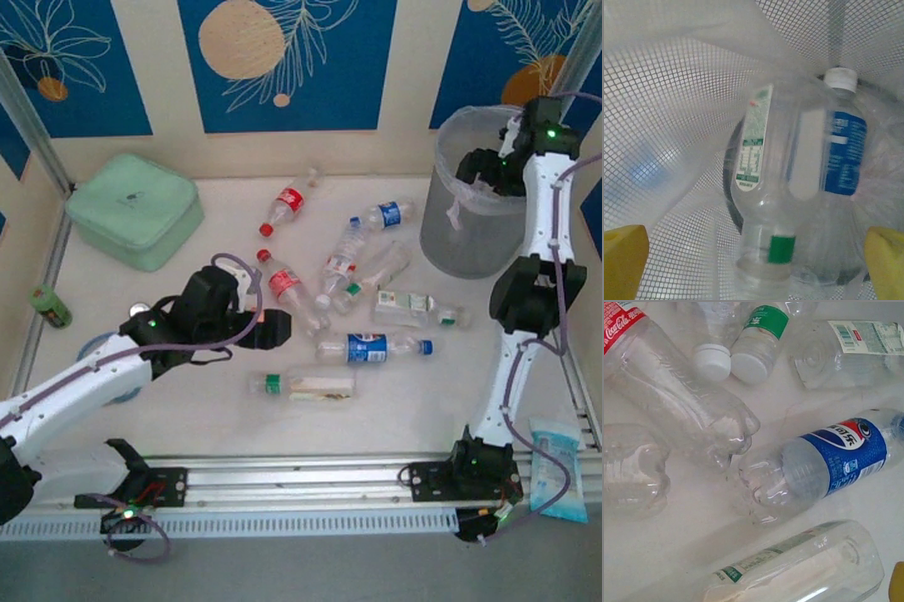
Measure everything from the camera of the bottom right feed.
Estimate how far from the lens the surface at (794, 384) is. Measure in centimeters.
35.3 cm
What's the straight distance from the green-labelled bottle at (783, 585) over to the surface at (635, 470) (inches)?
5.0 in
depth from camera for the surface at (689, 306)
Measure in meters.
0.270 m
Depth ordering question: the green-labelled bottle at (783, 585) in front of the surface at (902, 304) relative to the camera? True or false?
true
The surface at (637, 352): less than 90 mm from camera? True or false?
false
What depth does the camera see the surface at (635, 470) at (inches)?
7.5 in
